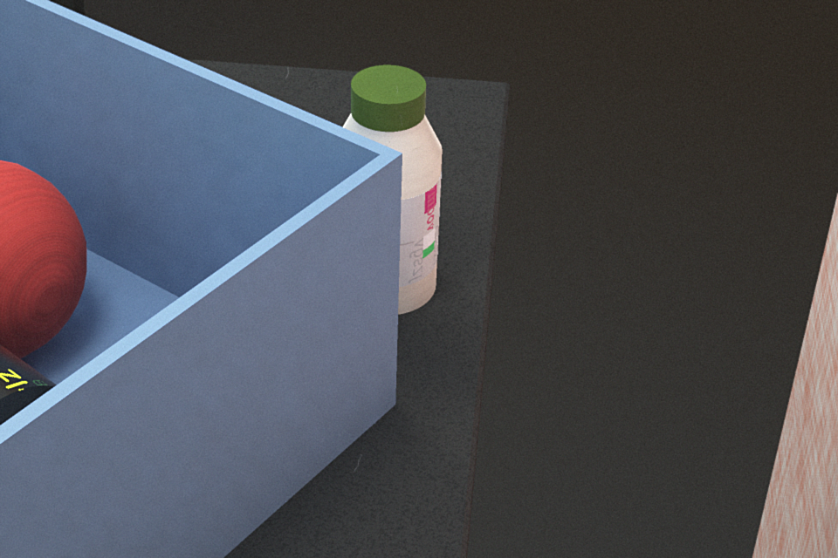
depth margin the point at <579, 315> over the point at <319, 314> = 124 centimeters
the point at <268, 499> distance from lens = 58 centimeters
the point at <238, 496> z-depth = 56 centimeters
